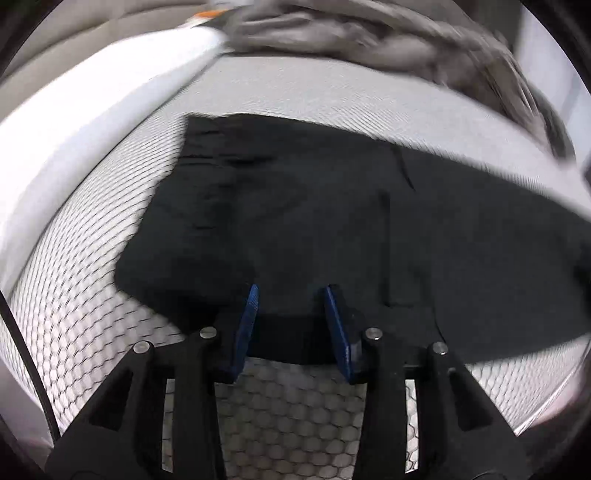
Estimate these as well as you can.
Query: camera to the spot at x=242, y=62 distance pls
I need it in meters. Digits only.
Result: 0.408
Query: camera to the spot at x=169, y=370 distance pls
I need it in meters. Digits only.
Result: 0.060
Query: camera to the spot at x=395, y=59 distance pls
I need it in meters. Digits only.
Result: 0.413
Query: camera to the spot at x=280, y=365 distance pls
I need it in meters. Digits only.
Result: 0.107
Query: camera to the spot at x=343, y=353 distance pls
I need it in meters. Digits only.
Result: 0.071
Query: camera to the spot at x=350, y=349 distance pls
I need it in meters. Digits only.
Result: 0.070
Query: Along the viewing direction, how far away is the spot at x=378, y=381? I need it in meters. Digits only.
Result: 0.054
